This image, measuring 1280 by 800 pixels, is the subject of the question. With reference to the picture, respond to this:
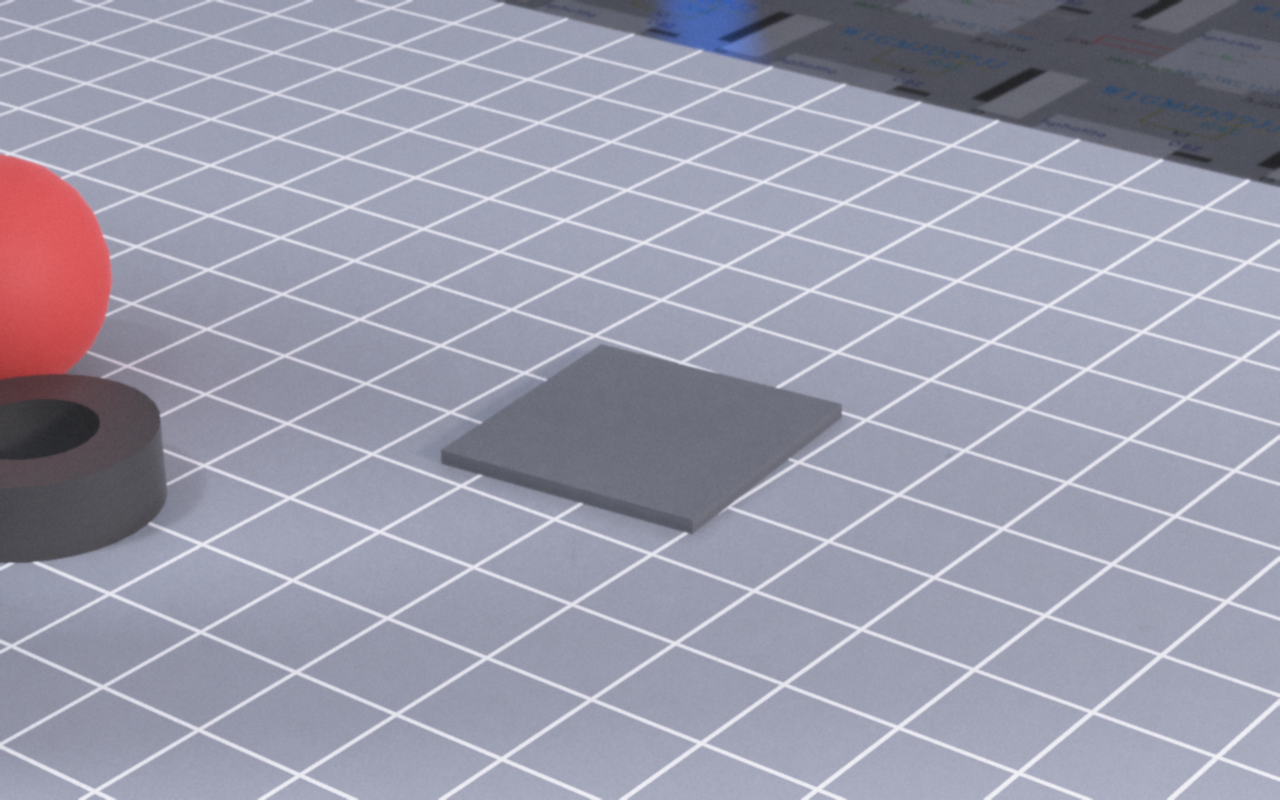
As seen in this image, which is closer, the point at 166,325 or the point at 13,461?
the point at 13,461

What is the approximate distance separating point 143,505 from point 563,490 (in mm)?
96

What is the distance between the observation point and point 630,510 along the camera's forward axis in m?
0.695

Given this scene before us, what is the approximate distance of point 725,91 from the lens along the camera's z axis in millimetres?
954

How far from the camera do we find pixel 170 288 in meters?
0.820

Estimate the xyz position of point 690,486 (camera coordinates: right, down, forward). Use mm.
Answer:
(12, 20, 701)

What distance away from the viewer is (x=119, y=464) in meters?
0.683

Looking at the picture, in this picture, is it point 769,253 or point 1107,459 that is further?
point 769,253

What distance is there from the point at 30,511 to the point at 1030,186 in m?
0.331

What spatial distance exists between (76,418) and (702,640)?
6.62 inches

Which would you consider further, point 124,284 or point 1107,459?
point 124,284

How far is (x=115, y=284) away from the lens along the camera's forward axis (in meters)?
0.823

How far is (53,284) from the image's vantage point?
730mm

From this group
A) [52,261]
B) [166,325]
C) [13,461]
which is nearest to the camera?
[13,461]

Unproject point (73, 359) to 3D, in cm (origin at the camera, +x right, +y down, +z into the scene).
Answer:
(-14.0, -1.0, 74.8)

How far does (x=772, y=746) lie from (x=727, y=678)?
2.8 centimetres

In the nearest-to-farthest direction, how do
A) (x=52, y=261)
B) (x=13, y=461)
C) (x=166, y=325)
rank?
(x=13, y=461), (x=52, y=261), (x=166, y=325)

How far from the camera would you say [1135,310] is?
796mm

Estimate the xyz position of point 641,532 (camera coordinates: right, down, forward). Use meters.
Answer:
(0.000, 0.030, 0.689)

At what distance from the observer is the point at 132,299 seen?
0.814m

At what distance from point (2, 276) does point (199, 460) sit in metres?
0.064

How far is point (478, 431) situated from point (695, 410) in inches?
2.10

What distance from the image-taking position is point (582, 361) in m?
0.764
